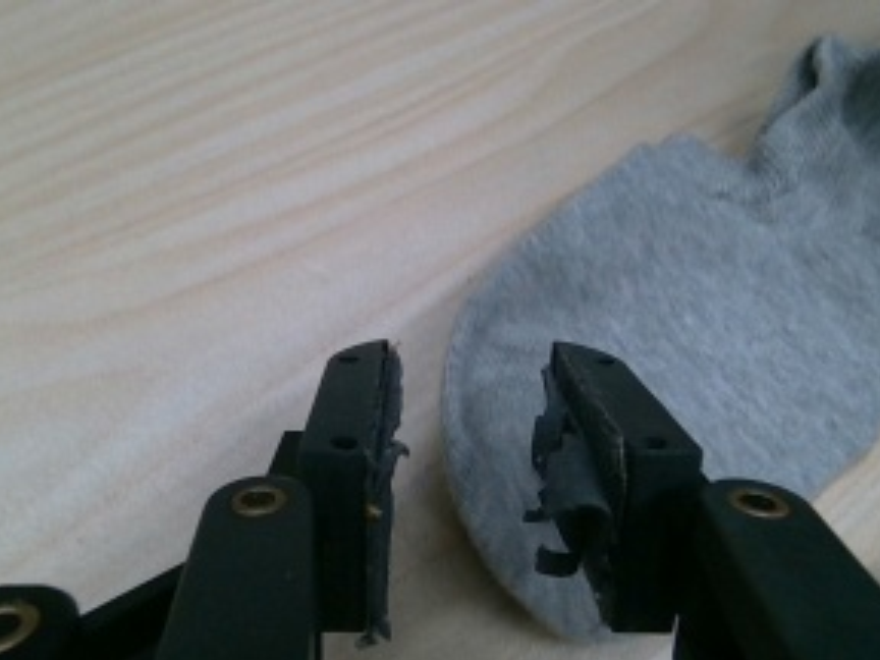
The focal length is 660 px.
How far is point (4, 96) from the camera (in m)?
0.150
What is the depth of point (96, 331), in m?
0.126
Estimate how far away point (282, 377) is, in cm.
12.7
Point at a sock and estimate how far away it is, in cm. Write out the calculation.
Position in the image: (777, 276)
Edge pixels: (606, 173), (818, 490)
Apparent size = √((818 - 606)² + (490 - 173)²) = 381 px
Actual size ≈ 7.3 cm
Distance from the camera = focal length × actual size / apparent size = 660 × 7.3 / 381 = 12.6 cm
